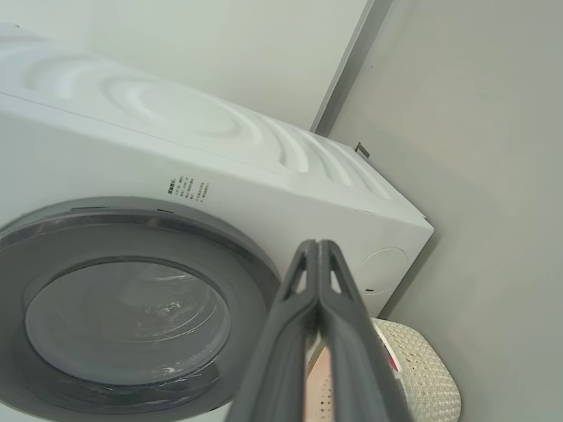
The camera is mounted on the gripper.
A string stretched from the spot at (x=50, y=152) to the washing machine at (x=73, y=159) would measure 2.2 cm.
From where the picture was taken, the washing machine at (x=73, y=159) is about 40.3 cm away.
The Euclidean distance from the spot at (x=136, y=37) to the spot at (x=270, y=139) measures 49.6 cm.
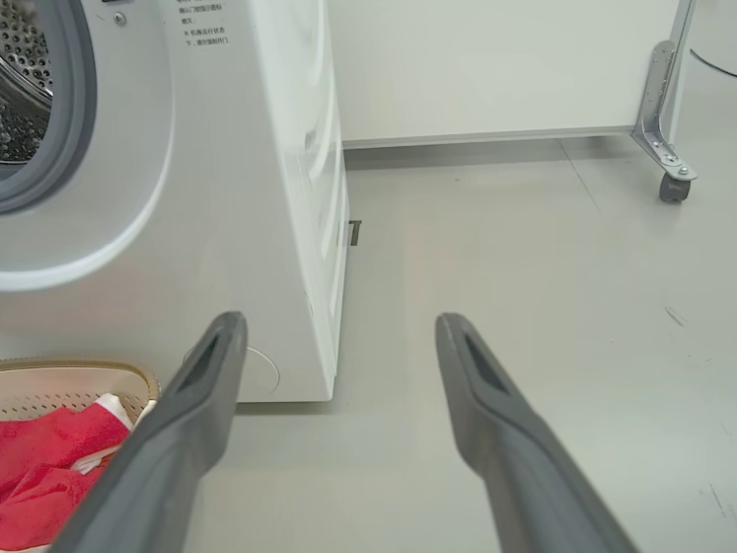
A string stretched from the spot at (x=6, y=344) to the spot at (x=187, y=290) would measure 23.7 cm.
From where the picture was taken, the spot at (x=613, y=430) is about 56.2 cm away.
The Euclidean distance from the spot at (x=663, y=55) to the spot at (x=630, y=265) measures 40.3 cm.
